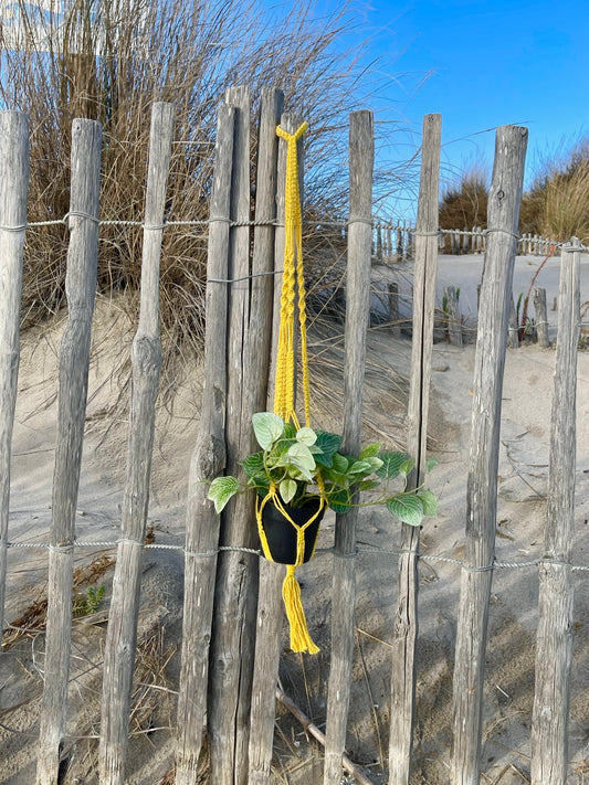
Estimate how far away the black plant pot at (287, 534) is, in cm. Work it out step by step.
Edge pixels: (304, 498), (304, 563)
True size ≈ 17.2 cm
Size in the image = 563 − 498 = 65 px
Focal length ≈ 690 px
Depth = focal length × true size / size in the image = 690 × 17.2 / 65 = 182.6 cm
